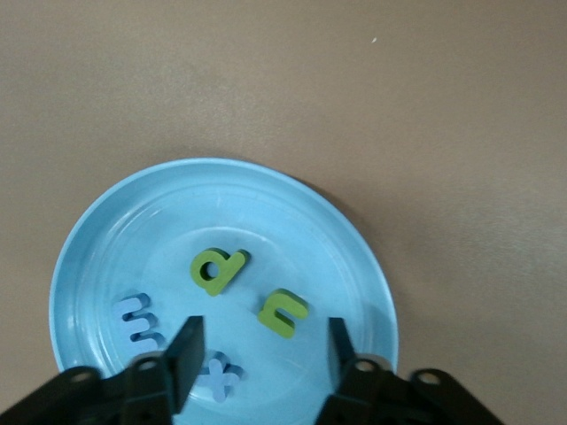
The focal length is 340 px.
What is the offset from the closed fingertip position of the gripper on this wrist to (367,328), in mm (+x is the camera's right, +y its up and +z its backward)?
(55, 0, -25)

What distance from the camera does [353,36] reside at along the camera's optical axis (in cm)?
18.3

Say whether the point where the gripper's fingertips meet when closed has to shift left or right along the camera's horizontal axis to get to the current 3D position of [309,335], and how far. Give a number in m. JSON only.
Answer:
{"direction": "right", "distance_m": 0.024}

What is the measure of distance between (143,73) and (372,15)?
132 millimetres

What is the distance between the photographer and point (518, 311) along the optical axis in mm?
193

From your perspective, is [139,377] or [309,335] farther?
[309,335]

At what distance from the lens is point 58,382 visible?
103 millimetres

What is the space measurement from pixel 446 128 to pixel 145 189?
0.551 ft

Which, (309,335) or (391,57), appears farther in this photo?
(309,335)

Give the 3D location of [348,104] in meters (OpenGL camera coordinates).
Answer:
(0.034, 0.062, -0.188)

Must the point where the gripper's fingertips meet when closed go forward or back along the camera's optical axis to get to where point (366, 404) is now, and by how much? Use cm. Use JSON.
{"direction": "back", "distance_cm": 7.6}

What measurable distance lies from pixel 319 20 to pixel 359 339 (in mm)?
177

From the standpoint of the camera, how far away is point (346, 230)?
17.1 centimetres

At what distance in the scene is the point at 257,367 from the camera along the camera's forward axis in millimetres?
212

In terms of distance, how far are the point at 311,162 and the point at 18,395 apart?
10.35 inches

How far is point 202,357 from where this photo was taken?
0.156 m

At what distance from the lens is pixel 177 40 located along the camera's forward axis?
19.4 centimetres

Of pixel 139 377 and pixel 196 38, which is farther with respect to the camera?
pixel 196 38

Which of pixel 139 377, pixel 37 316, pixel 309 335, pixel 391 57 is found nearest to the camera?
pixel 139 377

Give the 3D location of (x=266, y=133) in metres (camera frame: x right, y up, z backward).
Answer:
(-0.011, 0.047, -0.196)

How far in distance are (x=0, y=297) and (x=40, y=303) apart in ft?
0.096

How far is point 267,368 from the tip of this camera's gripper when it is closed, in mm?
56

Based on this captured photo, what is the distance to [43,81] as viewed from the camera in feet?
0.681

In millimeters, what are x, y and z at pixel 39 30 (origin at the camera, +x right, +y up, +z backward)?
(-147, 111, -203)

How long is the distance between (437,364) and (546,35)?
18.6cm

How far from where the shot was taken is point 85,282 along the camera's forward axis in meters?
0.206

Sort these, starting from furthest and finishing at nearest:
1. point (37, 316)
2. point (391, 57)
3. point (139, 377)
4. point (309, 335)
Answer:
point (37, 316) → point (309, 335) → point (391, 57) → point (139, 377)
